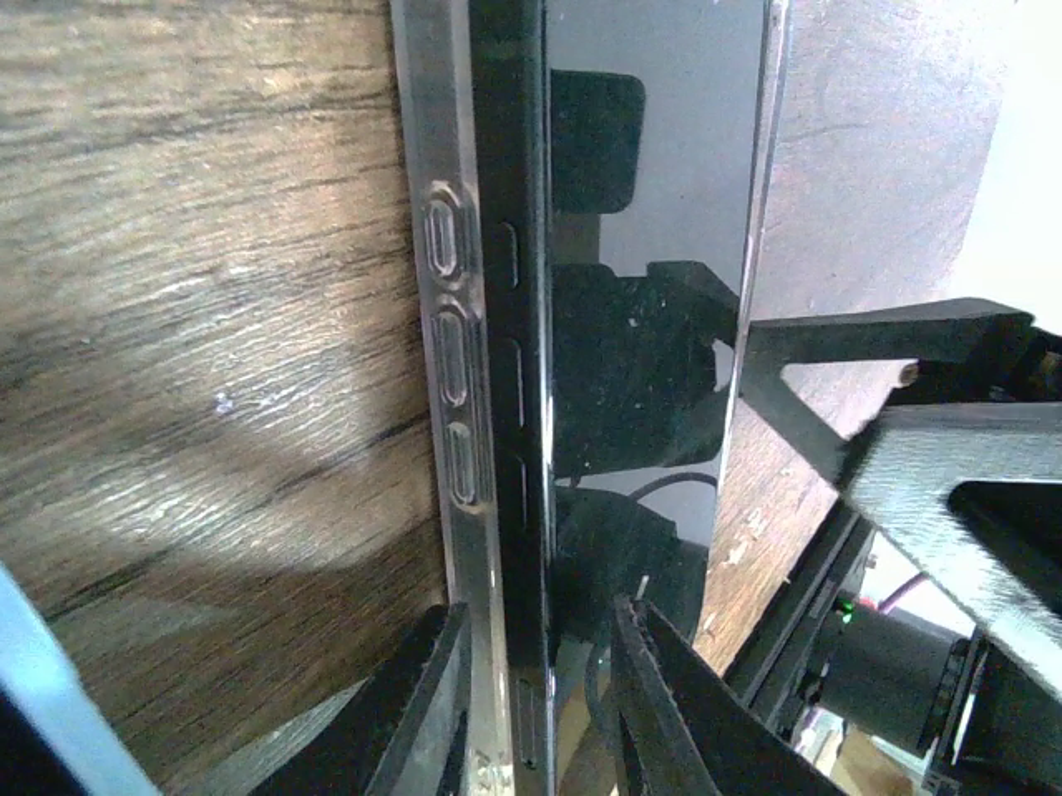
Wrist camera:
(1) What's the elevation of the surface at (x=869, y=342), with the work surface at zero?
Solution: 2.9 centimeters.
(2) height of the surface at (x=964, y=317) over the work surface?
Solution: 4.5 centimeters.
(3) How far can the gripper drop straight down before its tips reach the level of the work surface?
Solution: 1.5 centimeters.
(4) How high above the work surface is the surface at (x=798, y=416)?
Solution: 1.9 centimeters.
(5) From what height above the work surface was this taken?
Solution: 5.9 centimeters.
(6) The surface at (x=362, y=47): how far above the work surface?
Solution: 0.0 centimeters.
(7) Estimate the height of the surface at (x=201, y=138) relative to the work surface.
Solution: 0.0 centimeters.
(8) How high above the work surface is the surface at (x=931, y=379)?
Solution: 4.2 centimeters.
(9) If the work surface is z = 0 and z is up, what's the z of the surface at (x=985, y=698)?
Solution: 8.9 centimeters.
